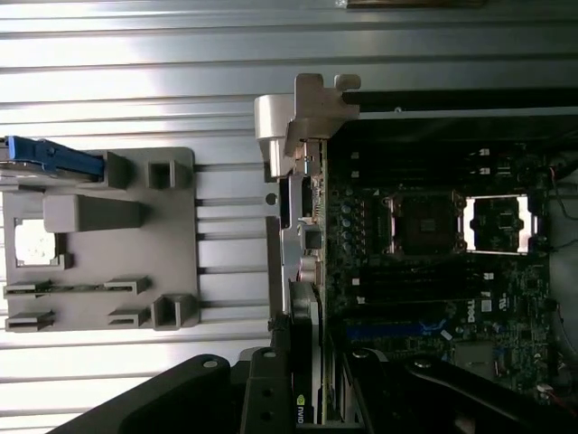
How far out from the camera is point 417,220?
1.300 feet

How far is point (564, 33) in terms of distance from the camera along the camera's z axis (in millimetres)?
412

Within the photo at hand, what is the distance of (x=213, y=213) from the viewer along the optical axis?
414 mm

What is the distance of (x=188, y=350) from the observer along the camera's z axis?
41.6 cm

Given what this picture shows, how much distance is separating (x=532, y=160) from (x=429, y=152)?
0.399ft

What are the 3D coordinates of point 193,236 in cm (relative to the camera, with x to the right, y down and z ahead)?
(-10.8, 1.7, 40.9)

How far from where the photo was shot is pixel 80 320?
0.41m

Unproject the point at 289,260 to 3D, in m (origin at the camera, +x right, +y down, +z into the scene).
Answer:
(0.001, 0.028, 0.250)

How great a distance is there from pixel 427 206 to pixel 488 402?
0.34 meters

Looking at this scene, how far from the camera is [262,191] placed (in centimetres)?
41.3

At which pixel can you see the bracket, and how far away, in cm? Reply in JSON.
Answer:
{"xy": [303, 114], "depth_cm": 13.0}

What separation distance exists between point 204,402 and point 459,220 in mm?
371

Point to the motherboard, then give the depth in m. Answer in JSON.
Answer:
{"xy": [433, 270], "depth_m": 0.398}

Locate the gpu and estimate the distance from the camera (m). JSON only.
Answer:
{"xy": [312, 270], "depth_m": 0.164}

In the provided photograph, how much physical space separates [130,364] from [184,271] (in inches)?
5.14

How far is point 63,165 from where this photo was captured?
0.30 metres

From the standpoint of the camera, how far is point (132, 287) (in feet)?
1.26

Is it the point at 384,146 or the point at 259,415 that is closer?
the point at 259,415

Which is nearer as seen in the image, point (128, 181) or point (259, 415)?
point (259, 415)
